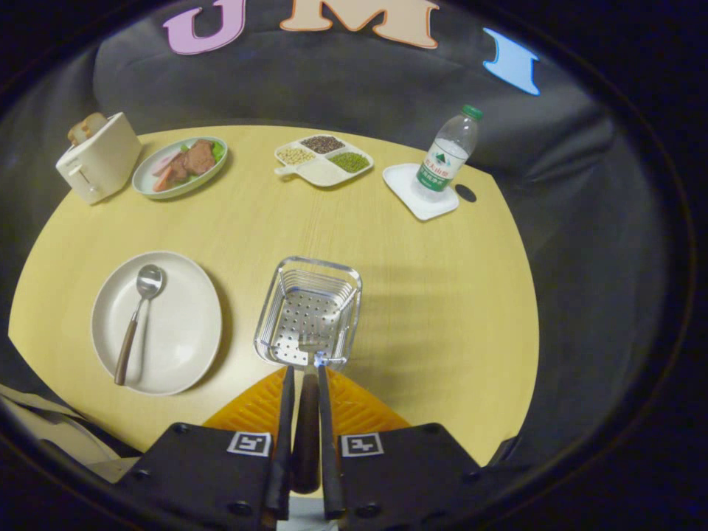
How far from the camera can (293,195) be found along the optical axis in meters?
0.383

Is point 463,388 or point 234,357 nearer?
point 234,357

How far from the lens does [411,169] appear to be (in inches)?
18.19

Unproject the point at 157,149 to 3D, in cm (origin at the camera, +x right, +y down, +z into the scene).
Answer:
(-49.4, -36.9, 40.4)

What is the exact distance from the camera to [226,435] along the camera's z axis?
0.178ft

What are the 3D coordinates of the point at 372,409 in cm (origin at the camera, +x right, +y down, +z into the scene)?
(1.1, 7.3, 9.0)

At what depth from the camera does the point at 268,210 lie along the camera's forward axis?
1.176ft

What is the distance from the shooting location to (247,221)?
1.119 ft

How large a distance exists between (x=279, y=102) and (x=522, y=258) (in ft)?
2.363

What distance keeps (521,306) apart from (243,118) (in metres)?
0.853

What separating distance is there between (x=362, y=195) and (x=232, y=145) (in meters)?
0.331

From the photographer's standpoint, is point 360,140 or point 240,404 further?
point 360,140

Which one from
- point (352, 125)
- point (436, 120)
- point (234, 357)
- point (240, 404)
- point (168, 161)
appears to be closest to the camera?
point (240, 404)

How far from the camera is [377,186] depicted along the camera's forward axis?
1.407 ft

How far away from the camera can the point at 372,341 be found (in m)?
0.291

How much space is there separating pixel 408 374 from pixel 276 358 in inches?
6.64

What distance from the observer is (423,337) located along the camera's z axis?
1.007ft

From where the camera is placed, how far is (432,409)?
0.259 metres

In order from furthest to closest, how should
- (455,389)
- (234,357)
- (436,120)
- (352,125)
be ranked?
1. (352,125)
2. (436,120)
3. (455,389)
4. (234,357)

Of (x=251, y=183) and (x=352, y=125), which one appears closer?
(x=251, y=183)

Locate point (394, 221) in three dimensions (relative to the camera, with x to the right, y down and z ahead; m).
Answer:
(0.068, -0.083, 0.392)

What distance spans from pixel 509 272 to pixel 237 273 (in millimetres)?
470

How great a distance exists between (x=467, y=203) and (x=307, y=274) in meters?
0.389
